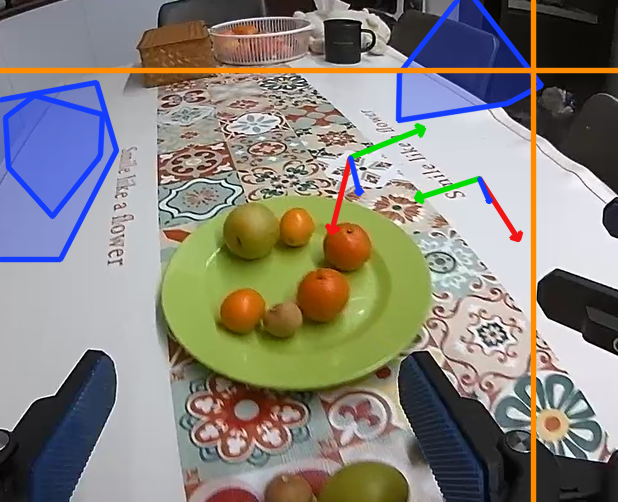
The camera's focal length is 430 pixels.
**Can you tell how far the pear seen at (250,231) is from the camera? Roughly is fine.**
Maybe 35 centimeters.

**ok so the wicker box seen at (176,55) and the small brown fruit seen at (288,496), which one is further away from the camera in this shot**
The wicker box, by depth.

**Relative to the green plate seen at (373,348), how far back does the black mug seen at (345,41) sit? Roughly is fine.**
56 centimeters more distance.

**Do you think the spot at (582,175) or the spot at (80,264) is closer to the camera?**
The spot at (80,264) sits closer.

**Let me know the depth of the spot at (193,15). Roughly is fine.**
About 117 centimeters from the camera.

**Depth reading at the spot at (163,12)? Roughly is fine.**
Its depth is about 116 centimeters.

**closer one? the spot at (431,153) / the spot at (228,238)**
The spot at (228,238) is closest.

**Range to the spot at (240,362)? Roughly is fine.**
I'd estimate 28 centimeters.

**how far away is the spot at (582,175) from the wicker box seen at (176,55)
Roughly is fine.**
Roughly 78 centimeters.

